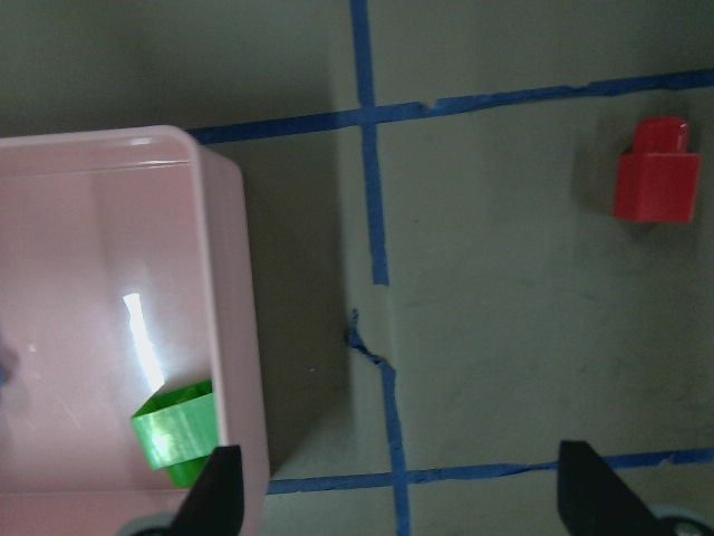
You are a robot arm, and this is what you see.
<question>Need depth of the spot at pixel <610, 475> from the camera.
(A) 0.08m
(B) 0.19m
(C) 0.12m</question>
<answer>(C)</answer>
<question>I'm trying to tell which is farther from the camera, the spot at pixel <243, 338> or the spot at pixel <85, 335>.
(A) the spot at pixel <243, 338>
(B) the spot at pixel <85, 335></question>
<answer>(B)</answer>
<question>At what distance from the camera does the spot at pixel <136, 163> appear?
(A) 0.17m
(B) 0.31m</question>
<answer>(B)</answer>
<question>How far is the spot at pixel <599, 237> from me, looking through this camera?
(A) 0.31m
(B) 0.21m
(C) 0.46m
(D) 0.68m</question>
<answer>(A)</answer>
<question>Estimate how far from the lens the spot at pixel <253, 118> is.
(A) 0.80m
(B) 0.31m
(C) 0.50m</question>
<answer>(B)</answer>
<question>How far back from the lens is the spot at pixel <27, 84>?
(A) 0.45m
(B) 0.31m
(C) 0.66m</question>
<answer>(B)</answer>
